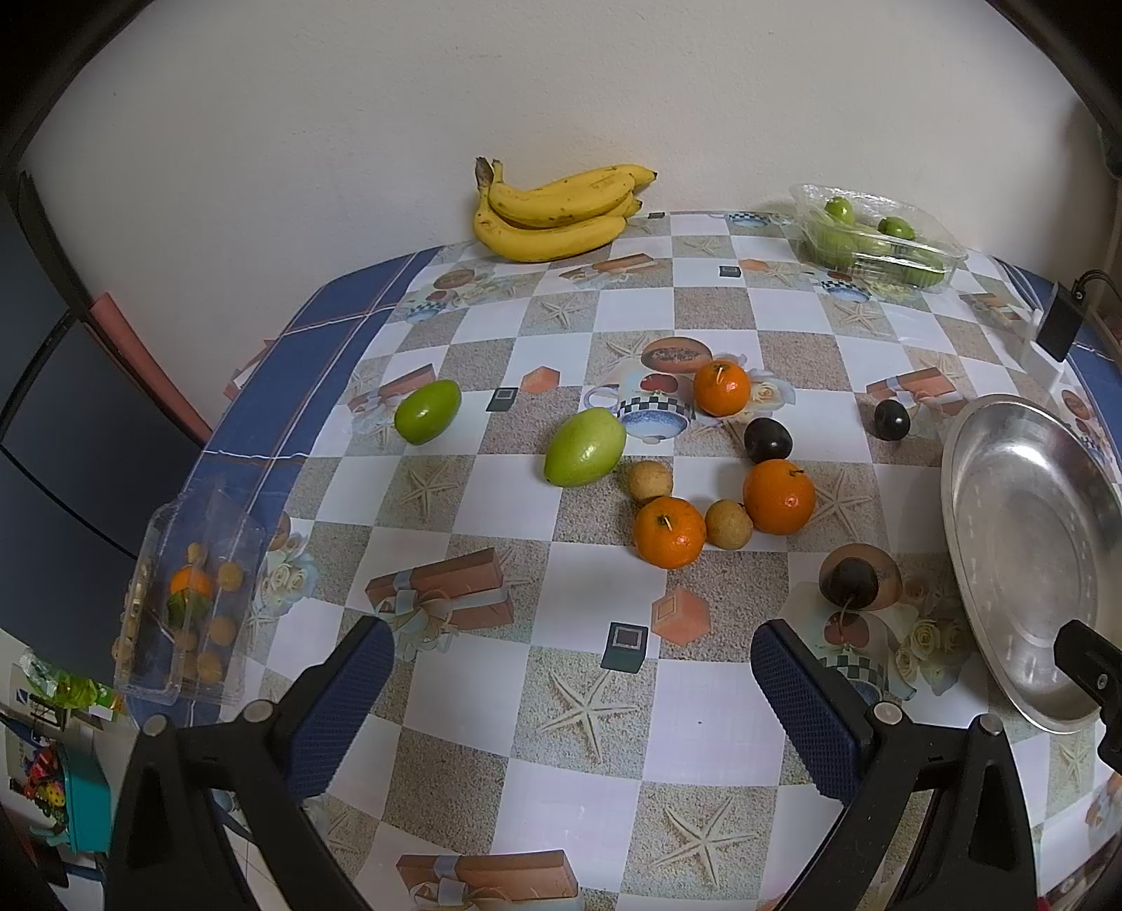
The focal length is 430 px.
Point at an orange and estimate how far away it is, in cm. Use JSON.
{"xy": [777, 488], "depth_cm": 19.8}
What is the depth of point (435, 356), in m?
0.371
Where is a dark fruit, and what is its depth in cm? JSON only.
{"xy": [765, 438], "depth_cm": 22.8}
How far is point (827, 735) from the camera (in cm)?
6.3
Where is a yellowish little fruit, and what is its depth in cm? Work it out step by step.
Pixel: (726, 520)
Edges: (729, 500), (729, 549)
Size in the image = 549 − 500 = 49 px
Actual size ≈ 2.5 cm
Distance = focal length × actual size / size in the image = 430 × 2.5 / 49 = 21.9 cm
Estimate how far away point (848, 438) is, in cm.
23.8
